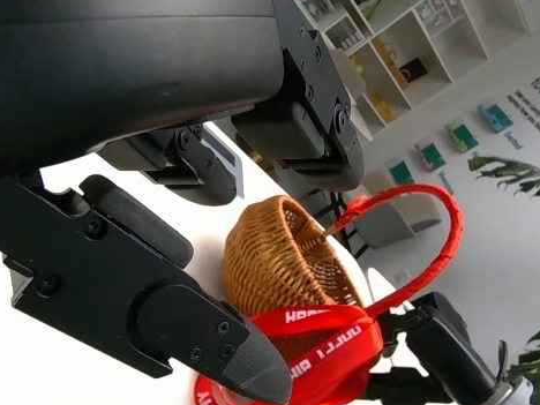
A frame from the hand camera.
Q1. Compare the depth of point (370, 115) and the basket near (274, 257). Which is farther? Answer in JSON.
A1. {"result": "point (370, 115)"}

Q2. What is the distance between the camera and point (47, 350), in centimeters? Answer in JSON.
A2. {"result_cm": 26.5}

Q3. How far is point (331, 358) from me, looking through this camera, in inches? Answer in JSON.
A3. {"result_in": 12.1}

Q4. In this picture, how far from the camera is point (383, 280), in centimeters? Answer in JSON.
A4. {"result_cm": 89.1}

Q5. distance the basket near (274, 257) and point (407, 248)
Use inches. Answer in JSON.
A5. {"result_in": 121.4}

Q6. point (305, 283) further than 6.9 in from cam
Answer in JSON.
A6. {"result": true}

